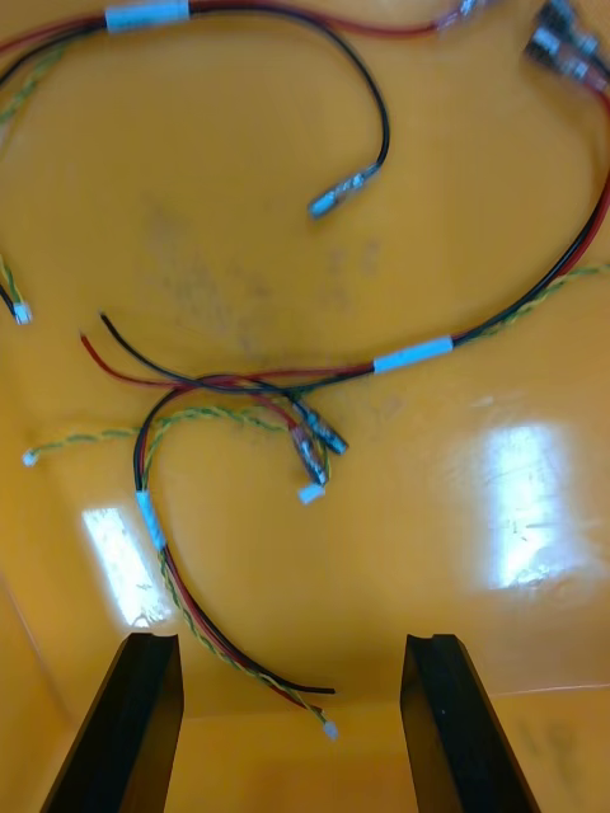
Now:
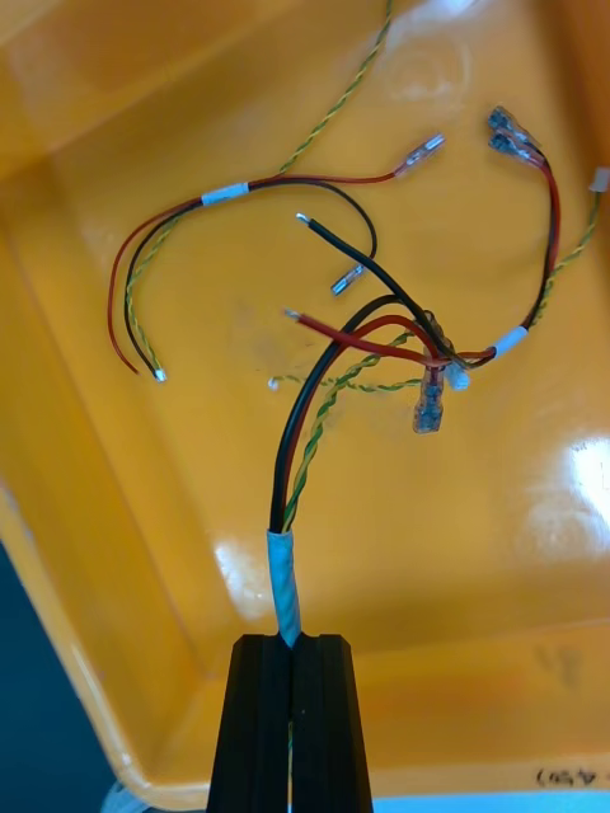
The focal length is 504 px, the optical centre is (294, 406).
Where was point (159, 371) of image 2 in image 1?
[20, 307]
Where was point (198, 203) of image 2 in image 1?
[100, 27]
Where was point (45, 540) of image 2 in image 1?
out of view
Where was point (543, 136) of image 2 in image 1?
out of view
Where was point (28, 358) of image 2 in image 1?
out of view
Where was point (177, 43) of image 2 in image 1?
out of view
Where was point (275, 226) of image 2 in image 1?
[228, 89]
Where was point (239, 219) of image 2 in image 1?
[169, 66]
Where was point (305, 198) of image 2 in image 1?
[284, 47]
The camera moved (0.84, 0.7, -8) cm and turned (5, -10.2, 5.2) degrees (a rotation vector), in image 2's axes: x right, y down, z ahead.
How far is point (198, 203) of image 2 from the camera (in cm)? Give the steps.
In image 1: (100, 27)
Lens distortion: too large to triangulate
Depth by eye ≈ 22.7 cm
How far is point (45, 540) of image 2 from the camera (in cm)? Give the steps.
In image 1: out of view, so can't triangulate
Depth by eye ≈ 23.0 cm
